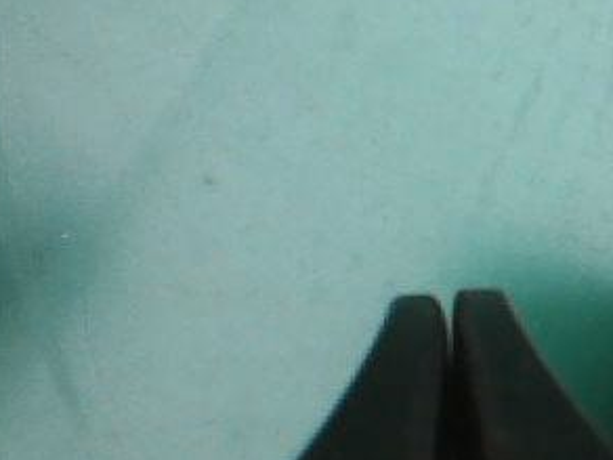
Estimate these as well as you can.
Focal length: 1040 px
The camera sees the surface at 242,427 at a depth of 206 mm.
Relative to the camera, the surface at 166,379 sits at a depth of 198 mm.
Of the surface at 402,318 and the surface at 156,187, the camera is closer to the surface at 402,318.
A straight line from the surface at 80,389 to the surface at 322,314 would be 48 mm long.
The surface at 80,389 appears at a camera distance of 191 mm.
